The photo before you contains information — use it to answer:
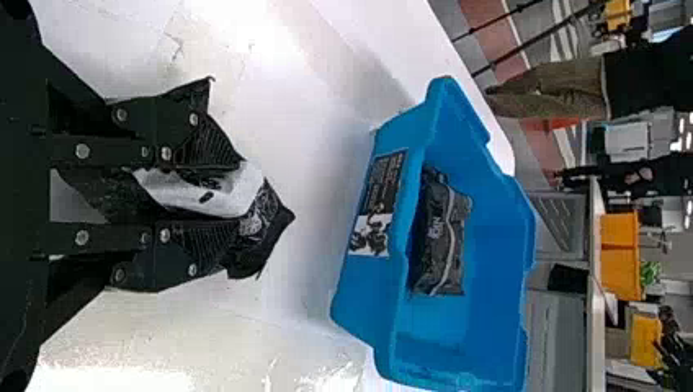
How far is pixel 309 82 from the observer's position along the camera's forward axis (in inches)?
10.37

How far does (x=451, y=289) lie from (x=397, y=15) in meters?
0.290

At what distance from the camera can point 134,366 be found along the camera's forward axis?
6.82 inches

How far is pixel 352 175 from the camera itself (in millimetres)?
296

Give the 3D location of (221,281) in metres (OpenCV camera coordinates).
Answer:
(-0.074, 0.052, 0.208)

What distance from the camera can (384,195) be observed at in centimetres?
27.4

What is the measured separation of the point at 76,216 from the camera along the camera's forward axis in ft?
0.511

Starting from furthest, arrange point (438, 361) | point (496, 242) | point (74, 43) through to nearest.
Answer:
1. point (496, 242)
2. point (438, 361)
3. point (74, 43)

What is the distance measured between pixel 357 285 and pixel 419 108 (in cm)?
14.8

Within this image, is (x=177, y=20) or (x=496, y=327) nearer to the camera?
(x=177, y=20)

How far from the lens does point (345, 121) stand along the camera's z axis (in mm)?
292

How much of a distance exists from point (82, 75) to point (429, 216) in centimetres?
28.6

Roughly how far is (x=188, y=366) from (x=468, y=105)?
11.30 inches

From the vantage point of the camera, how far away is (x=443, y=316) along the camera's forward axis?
0.425m

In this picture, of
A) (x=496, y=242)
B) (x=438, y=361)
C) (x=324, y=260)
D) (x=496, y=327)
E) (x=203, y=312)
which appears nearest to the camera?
(x=203, y=312)

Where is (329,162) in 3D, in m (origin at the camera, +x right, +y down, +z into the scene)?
(-0.014, -0.025, 0.276)

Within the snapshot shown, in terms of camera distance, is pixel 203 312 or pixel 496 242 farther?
pixel 496 242

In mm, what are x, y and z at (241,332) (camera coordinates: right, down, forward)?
(-65, 85, 217)

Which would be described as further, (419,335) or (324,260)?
(419,335)

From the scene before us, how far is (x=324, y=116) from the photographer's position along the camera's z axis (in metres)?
0.273

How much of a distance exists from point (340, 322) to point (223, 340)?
0.282 feet

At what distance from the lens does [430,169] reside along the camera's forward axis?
0.385 metres

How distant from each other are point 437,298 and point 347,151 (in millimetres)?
226
